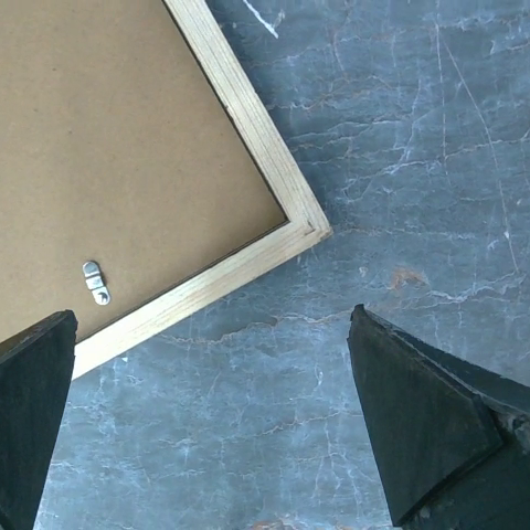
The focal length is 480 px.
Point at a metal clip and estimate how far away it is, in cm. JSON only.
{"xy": [89, 269], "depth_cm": 24.8}
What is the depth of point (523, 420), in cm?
6.6
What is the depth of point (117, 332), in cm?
23.7
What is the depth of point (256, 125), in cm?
21.7
